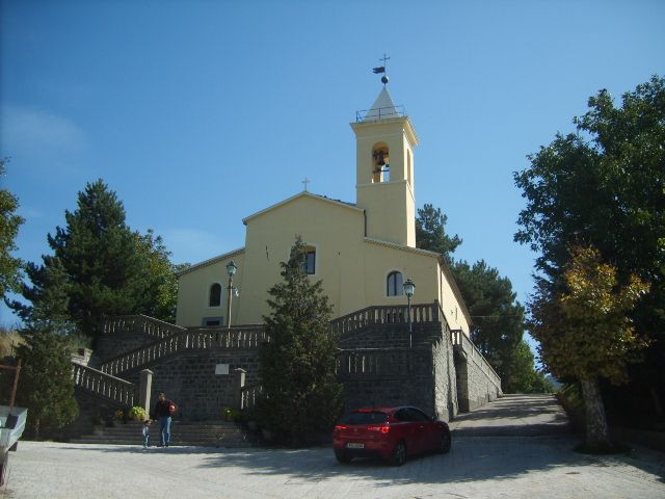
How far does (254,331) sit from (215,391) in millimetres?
2789

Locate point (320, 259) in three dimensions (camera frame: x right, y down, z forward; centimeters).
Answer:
(-68, 56, 3362)

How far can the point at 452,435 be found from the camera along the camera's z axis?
19.0 metres

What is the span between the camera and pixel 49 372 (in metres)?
18.9

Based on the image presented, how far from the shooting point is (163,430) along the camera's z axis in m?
17.4

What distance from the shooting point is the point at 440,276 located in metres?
31.9

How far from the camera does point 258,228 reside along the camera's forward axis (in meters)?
35.4

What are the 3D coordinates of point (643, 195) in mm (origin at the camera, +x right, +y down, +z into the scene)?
(9540, -1640, 18031)

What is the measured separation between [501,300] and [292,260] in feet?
127

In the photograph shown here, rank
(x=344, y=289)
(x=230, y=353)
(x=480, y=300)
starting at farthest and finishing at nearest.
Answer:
(x=480, y=300)
(x=344, y=289)
(x=230, y=353)

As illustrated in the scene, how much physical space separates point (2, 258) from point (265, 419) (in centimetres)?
1367

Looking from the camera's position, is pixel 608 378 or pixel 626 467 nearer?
pixel 626 467

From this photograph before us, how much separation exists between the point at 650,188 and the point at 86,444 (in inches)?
750

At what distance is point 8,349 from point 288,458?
65.7 feet

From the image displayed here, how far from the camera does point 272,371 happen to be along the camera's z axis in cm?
1795

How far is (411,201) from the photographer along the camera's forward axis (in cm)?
3678

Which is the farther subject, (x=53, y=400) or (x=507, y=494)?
(x=53, y=400)

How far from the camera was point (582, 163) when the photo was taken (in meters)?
19.9

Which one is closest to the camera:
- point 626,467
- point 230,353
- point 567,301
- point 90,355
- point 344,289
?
point 626,467

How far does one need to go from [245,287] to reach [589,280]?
21958 mm

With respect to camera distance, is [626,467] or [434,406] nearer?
[626,467]

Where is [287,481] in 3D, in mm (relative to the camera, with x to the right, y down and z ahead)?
(-924, 4750, 12031)

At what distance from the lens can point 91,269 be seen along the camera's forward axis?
98.2 feet
